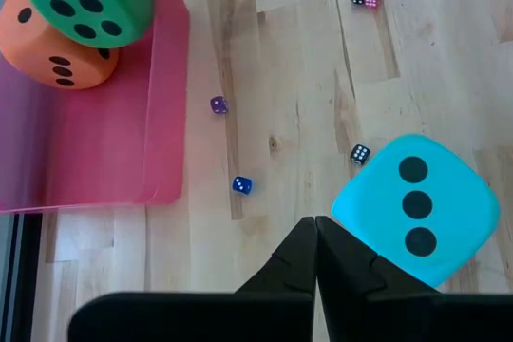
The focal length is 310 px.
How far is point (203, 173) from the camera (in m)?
0.308
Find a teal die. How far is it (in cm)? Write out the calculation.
Location: (417, 209)
Endpoints: (368, 163), (473, 254)
Apparent span = sqrt((473 - 368)**2 + (254 - 163)**2) = 139 px
Real span ~ 7.8 cm
Depth = focal length * real span / apparent span = 310 * 7.8 / 139 = 17.4 cm
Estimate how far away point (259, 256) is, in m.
0.277
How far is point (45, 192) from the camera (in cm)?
34.7
